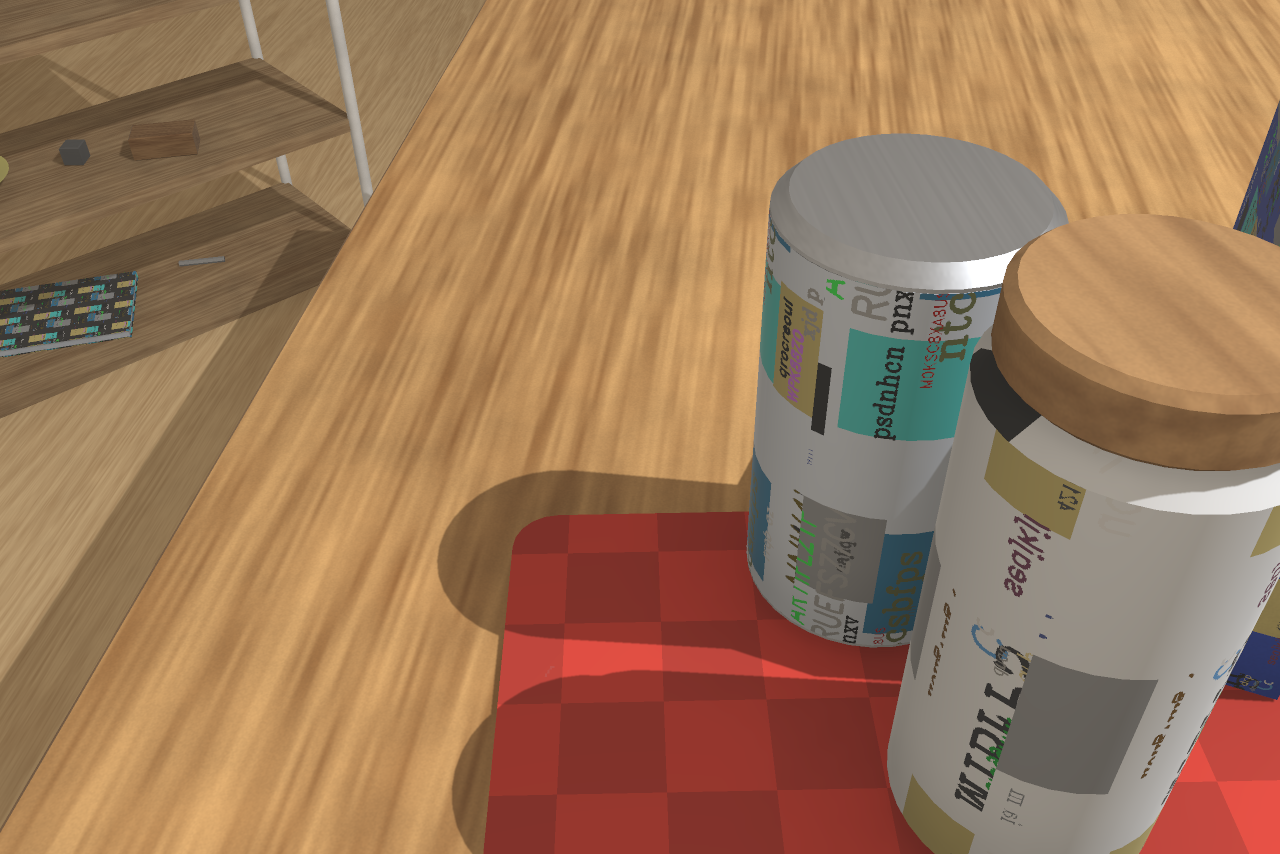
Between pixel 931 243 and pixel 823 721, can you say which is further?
pixel 823 721

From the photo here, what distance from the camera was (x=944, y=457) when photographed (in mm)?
268

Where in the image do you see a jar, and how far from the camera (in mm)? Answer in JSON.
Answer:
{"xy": [1094, 538], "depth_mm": 188}

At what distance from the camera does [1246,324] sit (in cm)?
18.2

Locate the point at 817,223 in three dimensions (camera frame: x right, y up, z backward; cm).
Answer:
(3.8, 4.4, -25.0)

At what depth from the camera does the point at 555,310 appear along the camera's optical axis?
17.51 inches

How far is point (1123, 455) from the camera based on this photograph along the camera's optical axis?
179 mm

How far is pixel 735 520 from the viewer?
1.160ft

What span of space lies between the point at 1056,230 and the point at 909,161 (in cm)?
7.2

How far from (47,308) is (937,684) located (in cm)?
162.0

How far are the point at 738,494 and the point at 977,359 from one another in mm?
165

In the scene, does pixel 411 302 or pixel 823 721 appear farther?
pixel 411 302

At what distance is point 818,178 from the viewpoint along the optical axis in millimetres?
265

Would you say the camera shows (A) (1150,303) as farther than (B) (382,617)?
No

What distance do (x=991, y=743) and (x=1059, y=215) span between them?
4.47 inches

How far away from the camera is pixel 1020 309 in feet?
0.61

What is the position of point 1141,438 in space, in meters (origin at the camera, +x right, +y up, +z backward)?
(0.076, -0.002, -0.175)

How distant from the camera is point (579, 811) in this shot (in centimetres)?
27.9
